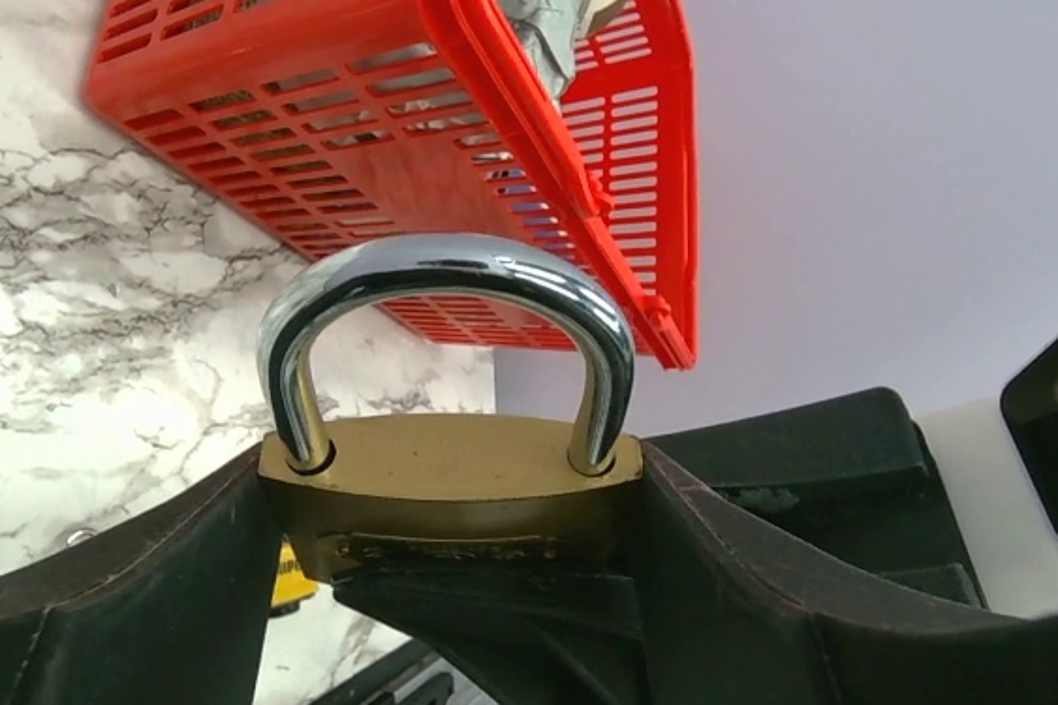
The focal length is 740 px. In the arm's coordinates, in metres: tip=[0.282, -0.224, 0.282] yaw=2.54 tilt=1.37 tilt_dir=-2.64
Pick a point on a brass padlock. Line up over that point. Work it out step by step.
Brass padlock: pixel (374, 489)
Going straight down, the gripper lands at: (454, 460)
Offset right in the image ≈ -0.026 m
Offset up in the image ≈ -0.007 m
Image right, in the arm's axes = (cos(yaw), sin(yaw)) = (cos(2.54), sin(2.54)) = (-0.824, 0.566)
Image up, in the arm's axes = (-sin(yaw), cos(yaw)) = (-0.566, -0.824)
Move = offset right · image right + offset up · image up = -0.026 · (-0.824, 0.566) + (-0.007) · (-0.566, -0.824) = (0.025, -0.009) m
New position = tip + move = (0.282, -0.224) + (0.025, -0.009) = (0.307, -0.233) m
Distance to move = √(0.025² + (-0.009)²) = 0.027 m
Lined up before moving (within 0.02 m)? 0.027 ≥ 0.02, so no
